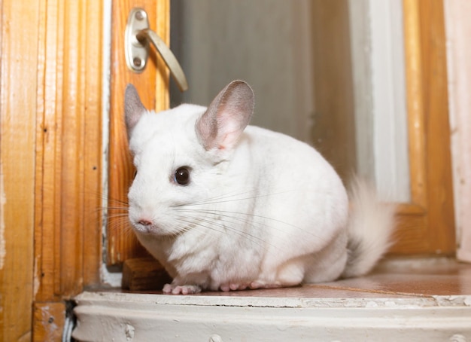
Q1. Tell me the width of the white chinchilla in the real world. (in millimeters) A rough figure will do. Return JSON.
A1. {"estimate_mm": 158}

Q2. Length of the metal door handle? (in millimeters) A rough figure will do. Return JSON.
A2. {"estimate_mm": 98}

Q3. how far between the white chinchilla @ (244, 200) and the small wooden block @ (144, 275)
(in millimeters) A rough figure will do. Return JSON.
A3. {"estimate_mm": 140}

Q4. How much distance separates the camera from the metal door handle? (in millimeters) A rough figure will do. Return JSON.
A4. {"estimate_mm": 908}

